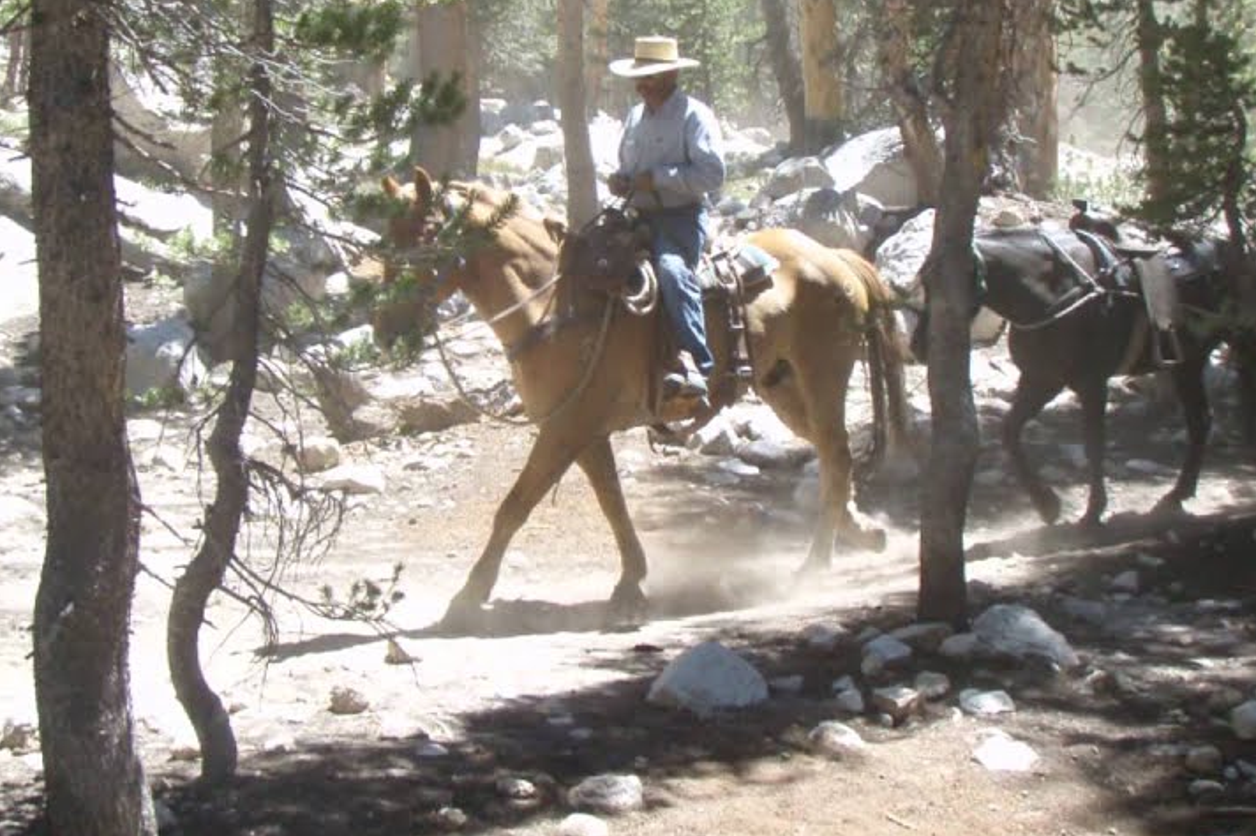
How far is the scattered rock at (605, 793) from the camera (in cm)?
676.6
